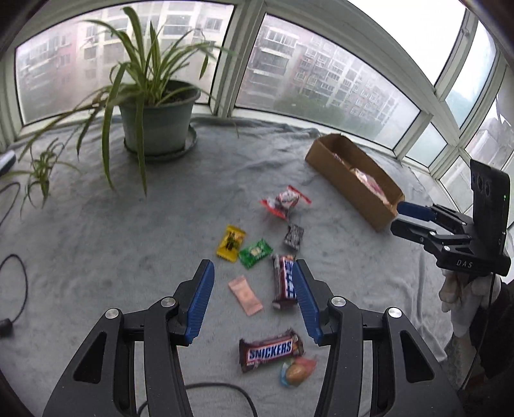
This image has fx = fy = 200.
Which would a tape measure from the camera show a smaller reading for, the wrapped egg-shaped sweet or the yellow packet located at (230,243)? the wrapped egg-shaped sweet
Should the photographer's focus distance for the dark packet located at (294,236) be set farther or nearer compared with that for the wrapped egg-shaped sweet? farther
If you number the objects in this photo along a horizontal line so that the wrapped egg-shaped sweet gets a larger number than the potted spider plant, do you start counting from the right or left? left
In pixel coordinates, is x of the red-ended candy located at (285,200) minus x of the potted spider plant positive or negative? positive
